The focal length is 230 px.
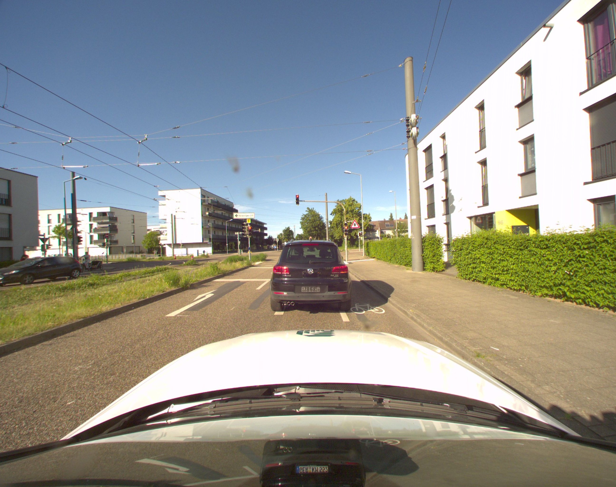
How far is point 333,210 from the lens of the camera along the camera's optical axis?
54.0 meters

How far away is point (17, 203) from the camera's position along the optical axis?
67.6 feet

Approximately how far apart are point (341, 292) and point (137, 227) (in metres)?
81.9

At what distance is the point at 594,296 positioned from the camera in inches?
173

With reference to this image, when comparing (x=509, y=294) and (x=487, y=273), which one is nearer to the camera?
(x=509, y=294)

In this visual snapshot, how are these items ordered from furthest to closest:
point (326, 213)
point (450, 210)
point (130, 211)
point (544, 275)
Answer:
point (130, 211)
point (326, 213)
point (450, 210)
point (544, 275)

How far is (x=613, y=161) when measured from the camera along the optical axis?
6811 mm

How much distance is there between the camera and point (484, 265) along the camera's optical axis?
279 inches

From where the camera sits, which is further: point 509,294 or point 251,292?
point 251,292

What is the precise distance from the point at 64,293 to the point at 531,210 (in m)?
19.5

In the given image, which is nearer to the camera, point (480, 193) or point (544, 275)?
point (544, 275)

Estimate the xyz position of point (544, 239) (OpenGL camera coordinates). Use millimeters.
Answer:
(5232, 68, -5189)

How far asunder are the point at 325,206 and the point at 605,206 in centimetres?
4568

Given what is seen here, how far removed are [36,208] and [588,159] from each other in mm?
38070

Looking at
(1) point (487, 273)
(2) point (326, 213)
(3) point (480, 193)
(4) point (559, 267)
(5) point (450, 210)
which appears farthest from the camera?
(2) point (326, 213)

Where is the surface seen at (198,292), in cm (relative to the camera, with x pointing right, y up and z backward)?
(-375, -162, -757)

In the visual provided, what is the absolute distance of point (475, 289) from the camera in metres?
6.36

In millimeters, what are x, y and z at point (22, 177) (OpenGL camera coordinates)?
(-26430, 5772, -21004)

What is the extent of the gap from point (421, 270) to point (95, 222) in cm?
7774

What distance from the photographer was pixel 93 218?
58067 mm

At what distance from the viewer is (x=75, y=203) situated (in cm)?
2412

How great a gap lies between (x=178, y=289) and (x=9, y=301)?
17.4ft

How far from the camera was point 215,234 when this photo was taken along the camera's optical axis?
64000 millimetres
